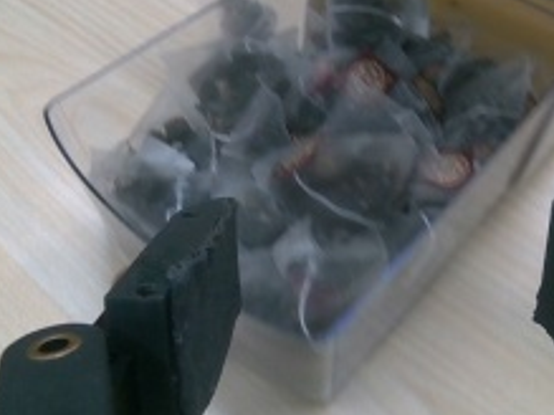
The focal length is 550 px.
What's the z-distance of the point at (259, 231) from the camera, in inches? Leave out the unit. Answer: 6.9
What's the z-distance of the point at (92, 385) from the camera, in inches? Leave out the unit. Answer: 2.4
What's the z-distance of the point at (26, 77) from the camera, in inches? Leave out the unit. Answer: 11.6
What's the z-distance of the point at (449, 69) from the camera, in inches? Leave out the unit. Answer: 8.6
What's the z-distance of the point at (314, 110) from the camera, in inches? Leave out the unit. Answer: 8.0
